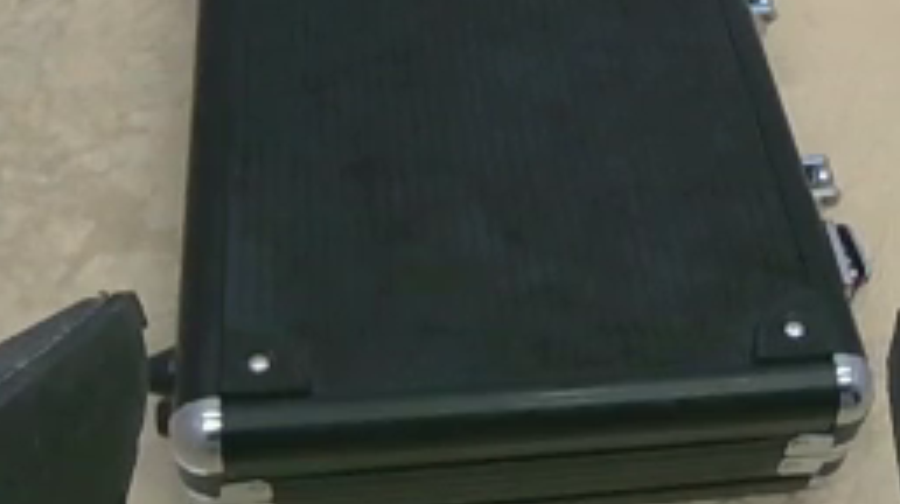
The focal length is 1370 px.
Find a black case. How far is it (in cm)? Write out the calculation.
Position in the image: (513, 257)
Endpoints: (190, 176), (803, 176)
Span in the image = 803 - 190 = 613 px
True span ~ 19.9 cm
Depth = focal length * true span / span in the image = 1370 * 19.9 / 613 = 44.5 cm
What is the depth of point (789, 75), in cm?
58.0
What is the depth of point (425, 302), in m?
0.407
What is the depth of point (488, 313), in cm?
40.6
